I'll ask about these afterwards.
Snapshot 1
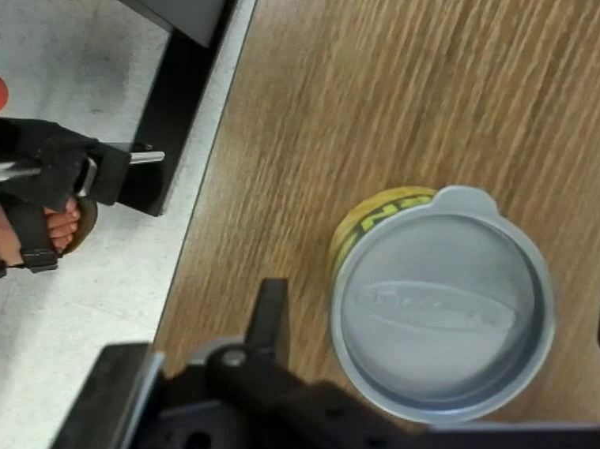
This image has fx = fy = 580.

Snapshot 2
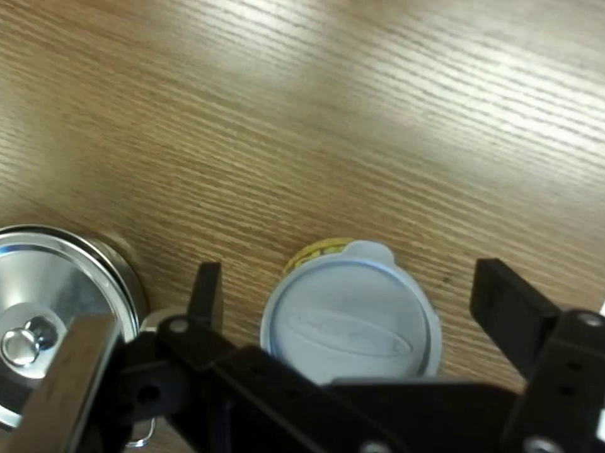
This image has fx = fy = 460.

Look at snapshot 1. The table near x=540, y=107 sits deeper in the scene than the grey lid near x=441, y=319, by 35 millimeters.
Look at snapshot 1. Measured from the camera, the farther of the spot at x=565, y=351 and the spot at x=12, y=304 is the spot at x=12, y=304.
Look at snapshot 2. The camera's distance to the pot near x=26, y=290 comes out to 206 millimeters.
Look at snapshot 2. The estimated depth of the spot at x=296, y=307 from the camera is 180 millimeters.
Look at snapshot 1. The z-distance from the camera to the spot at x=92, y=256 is 904 millimeters.
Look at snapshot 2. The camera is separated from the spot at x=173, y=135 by 239 millimeters.
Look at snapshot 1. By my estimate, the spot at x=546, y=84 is 214 millimeters from the camera.
